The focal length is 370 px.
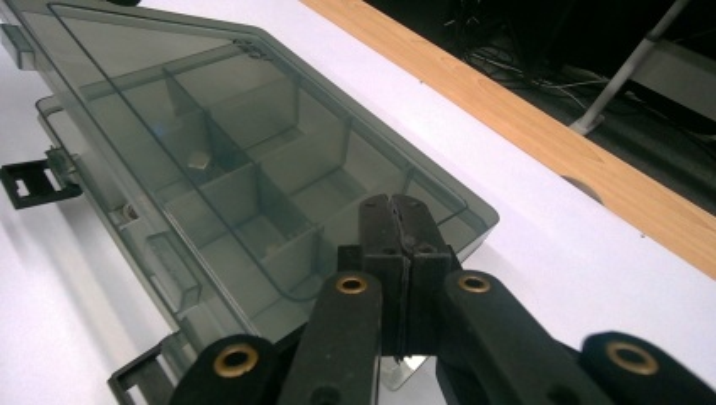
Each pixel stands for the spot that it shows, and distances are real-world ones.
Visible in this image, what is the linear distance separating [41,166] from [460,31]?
1.654 m

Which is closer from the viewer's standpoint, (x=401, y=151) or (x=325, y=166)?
(x=401, y=151)

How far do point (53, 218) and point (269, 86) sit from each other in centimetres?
13.5

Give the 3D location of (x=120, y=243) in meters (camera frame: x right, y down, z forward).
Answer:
(-0.088, 0.015, 0.135)

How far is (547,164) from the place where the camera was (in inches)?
12.01

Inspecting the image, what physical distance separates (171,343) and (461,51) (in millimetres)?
1732

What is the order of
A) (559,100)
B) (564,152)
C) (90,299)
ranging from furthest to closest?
(559,100) → (564,152) → (90,299)

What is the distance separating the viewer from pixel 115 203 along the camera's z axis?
0.154 meters

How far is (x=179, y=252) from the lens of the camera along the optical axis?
0.120 m

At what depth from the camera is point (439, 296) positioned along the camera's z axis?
0.234 ft

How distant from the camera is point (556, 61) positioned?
1.639 meters

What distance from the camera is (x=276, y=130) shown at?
9.54 inches

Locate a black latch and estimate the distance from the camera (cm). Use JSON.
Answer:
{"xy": [34, 181], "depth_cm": 16.9}

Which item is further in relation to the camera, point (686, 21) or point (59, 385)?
point (686, 21)

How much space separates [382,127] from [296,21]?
0.216 meters

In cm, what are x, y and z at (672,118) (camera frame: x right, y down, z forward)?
(134.8, -35.8, 155.7)

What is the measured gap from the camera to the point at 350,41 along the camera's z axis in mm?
345

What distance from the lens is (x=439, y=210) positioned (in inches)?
7.12
